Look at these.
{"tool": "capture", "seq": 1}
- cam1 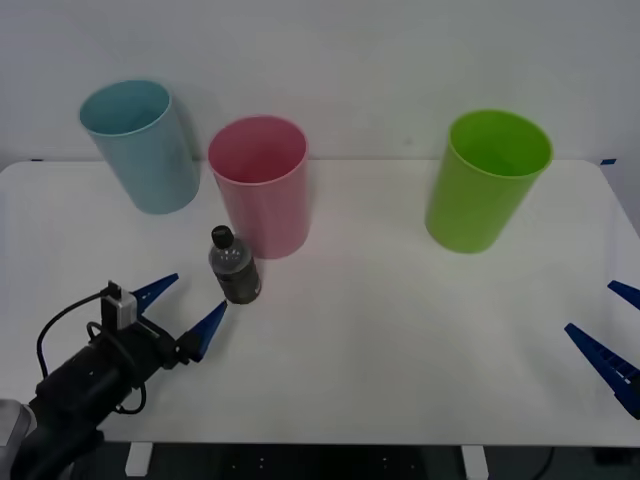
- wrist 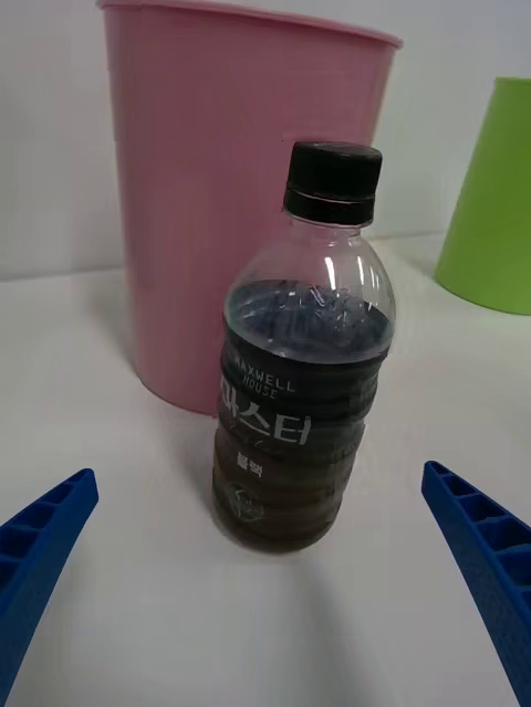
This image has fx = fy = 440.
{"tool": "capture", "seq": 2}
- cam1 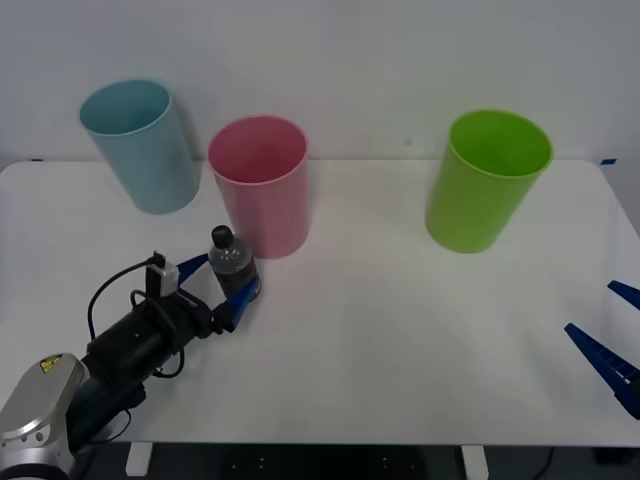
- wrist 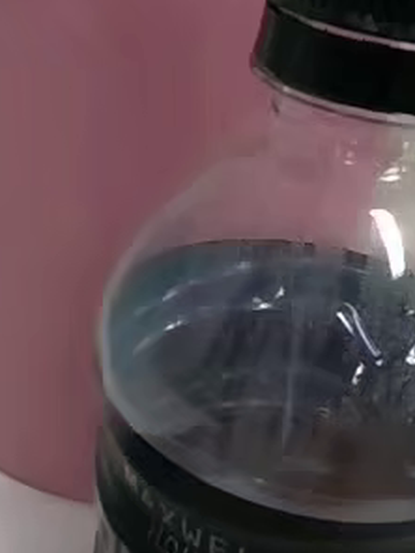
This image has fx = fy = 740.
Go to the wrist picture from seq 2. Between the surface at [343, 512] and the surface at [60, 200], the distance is 115 mm.
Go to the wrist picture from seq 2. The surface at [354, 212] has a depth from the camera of 88 mm.
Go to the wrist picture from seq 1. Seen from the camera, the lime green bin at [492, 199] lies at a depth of 458 mm.
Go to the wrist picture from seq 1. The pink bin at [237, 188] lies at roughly 213 mm from the camera.
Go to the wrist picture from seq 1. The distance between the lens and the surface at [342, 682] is 167 mm.
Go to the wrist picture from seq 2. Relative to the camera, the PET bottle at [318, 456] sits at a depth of 86 mm.
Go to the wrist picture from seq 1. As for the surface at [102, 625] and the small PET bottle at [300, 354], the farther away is the surface at [102, 625].
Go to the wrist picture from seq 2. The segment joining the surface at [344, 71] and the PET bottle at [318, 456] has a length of 44 mm.
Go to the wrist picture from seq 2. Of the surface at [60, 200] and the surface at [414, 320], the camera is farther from the surface at [60, 200].
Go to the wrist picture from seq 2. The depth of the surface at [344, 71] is 81 mm.
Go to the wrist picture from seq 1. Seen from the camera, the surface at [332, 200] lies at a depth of 138 mm.
